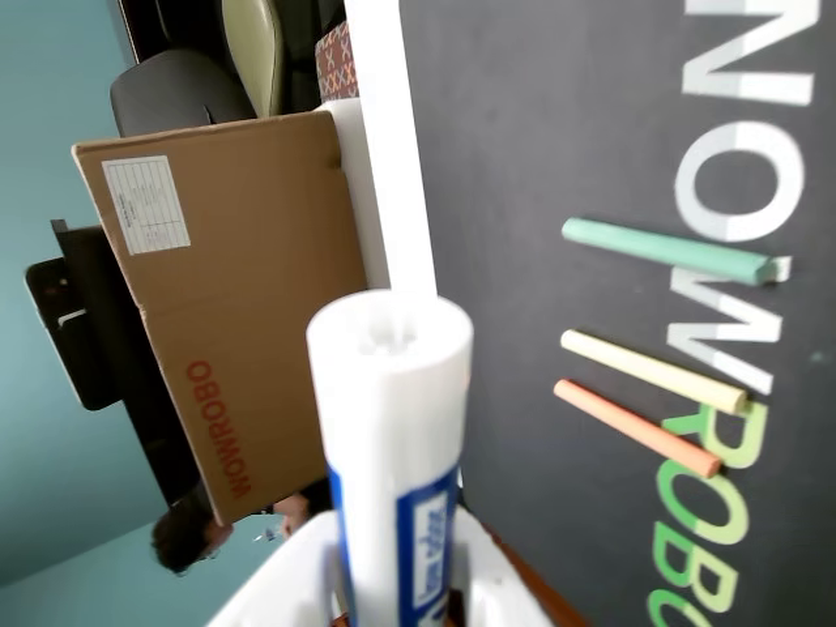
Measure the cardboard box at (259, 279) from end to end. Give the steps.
Actual span ~ 32.8 cm
Edge pixels: (199, 127), (319, 431)
Span in pixels = sqrt((319 - 199)**2 + (431 - 127)**2) = 327 px
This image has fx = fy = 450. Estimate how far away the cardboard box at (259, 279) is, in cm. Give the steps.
Depth = focal length * actual span / span in pixels = 450 * 32.8 / 327 = 45.1 cm
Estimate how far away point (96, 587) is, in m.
2.221
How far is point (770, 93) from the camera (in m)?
0.134
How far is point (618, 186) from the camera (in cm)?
18.8
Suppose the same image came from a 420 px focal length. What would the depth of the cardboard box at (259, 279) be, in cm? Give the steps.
Depth = focal length * actual span / span in pixels = 420 * 32.8 / 327 = 42.1 cm
